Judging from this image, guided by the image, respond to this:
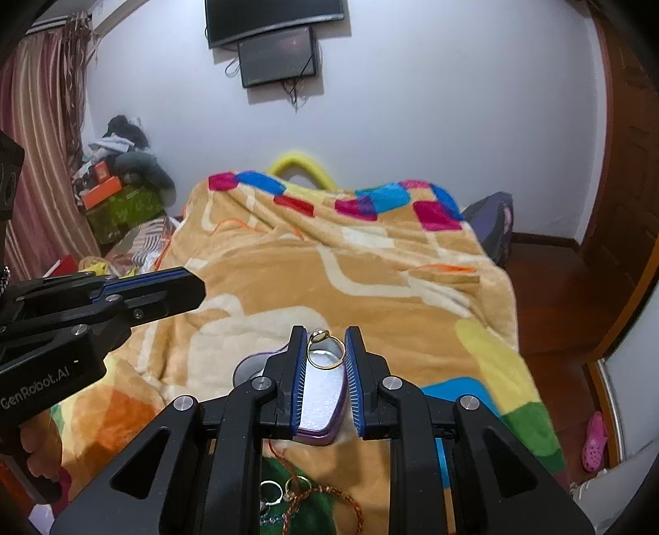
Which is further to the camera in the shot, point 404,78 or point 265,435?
point 404,78

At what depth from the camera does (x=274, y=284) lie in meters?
0.32

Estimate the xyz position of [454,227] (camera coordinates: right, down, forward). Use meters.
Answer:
(0.315, -0.106, 0.540)

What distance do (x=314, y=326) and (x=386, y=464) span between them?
6.54 inches

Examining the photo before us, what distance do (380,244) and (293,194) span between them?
12.30 inches

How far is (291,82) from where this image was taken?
1.03 metres

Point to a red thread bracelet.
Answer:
(342,500)

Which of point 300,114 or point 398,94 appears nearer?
point 398,94

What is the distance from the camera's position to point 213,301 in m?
0.32

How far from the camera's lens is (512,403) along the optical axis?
0.553 ft

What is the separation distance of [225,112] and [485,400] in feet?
5.25

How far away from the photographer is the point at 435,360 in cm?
21.9

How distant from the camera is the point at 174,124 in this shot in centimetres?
123.1

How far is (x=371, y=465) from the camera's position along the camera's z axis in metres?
0.15

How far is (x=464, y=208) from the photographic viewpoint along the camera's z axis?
4.295 ft

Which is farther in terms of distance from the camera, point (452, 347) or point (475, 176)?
point (475, 176)

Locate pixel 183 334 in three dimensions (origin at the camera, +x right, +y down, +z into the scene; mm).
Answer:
(-168, 76, 273)

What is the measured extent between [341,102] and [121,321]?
1.35 m

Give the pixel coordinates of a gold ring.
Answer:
(325,350)
